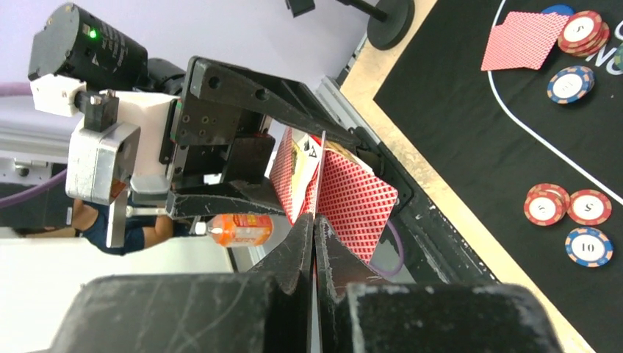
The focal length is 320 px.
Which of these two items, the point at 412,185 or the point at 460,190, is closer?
the point at 460,190

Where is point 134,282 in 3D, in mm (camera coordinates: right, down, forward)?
(-19, 11, 33)

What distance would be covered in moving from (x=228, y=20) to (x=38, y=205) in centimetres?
80.3

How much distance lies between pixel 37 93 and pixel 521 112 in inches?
19.30

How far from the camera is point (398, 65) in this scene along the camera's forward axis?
597 millimetres

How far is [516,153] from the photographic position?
1.376 ft

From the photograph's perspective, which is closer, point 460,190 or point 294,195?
point 294,195

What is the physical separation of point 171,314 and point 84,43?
0.252 metres

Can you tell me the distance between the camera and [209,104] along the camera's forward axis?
0.222 metres

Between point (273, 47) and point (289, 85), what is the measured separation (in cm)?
47.1

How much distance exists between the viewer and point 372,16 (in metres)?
0.604

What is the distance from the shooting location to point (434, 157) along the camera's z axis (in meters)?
0.520

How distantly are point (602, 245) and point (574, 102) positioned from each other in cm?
16.5

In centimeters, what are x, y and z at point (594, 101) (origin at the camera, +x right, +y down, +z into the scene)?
(31.4, -9.0, 35.7)

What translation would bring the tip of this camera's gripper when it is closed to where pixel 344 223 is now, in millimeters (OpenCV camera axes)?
(18, -1, 41)

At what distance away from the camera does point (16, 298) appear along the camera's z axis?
2016 mm

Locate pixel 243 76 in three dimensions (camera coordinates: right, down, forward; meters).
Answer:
(-0.048, -0.068, 0.209)

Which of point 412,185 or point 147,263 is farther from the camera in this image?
point 147,263

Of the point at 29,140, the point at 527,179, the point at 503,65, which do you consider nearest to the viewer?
the point at 527,179

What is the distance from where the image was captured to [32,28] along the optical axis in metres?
0.507

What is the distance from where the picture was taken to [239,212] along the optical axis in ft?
0.848

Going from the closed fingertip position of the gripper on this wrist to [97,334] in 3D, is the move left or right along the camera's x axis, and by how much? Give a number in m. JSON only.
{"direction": "left", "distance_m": 0.019}

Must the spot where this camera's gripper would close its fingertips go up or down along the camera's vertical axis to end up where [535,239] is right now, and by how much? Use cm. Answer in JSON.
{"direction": "down", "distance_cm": 4.7}

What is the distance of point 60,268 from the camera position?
2.267 metres

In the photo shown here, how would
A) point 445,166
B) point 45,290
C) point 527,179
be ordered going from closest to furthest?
point 527,179
point 445,166
point 45,290

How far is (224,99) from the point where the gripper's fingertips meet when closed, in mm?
116

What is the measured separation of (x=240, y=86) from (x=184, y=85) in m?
0.037
